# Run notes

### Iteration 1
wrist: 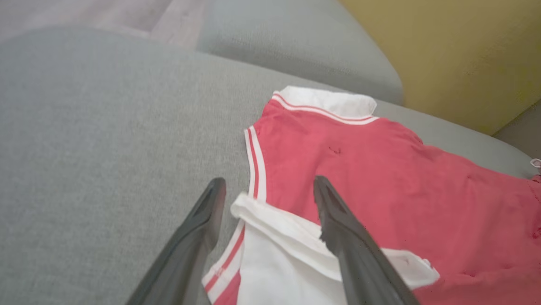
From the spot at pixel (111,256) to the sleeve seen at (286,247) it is eleven centimetres.

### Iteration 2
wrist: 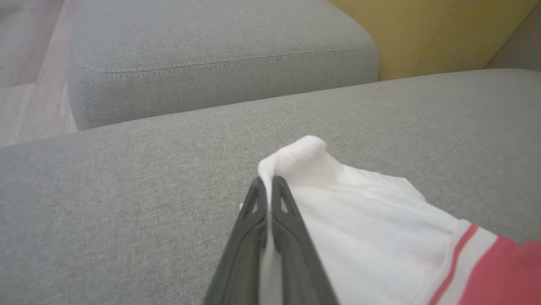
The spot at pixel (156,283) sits ten centimetres from the camera.
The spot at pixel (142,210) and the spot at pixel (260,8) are forty-one centimetres apart.

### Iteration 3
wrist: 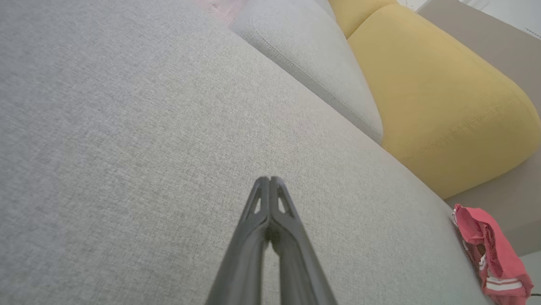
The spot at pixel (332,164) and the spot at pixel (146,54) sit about twenty-four centimetres from each other.
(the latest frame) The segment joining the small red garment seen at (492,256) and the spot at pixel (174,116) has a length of fifty-seven centimetres.

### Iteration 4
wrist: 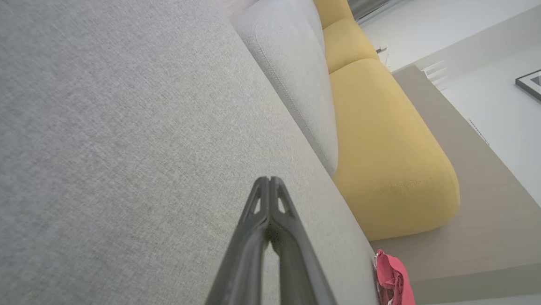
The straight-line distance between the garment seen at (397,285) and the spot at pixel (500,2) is two hundred thirty-nine centimetres.
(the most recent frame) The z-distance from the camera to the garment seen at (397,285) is forty-seven centimetres.
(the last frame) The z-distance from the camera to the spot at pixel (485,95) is one hundred fifty-three centimetres.
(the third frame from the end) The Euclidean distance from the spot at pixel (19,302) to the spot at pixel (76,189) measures six centimetres.
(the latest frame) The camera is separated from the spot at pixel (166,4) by twenty-three centimetres.
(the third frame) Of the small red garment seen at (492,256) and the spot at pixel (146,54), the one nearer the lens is the spot at pixel (146,54).
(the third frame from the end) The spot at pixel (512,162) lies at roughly eighteen centimetres from the camera.
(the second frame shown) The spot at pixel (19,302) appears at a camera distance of nine centimetres.
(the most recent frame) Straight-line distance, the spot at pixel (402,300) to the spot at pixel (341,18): two hundred seventy-five centimetres.
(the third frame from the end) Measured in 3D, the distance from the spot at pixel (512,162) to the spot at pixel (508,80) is twenty-six centimetres.
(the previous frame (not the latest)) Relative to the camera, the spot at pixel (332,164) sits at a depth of twenty-nine centimetres.
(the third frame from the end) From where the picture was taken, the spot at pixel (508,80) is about thirty-four centimetres away.
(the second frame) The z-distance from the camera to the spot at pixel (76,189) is thirteen centimetres.
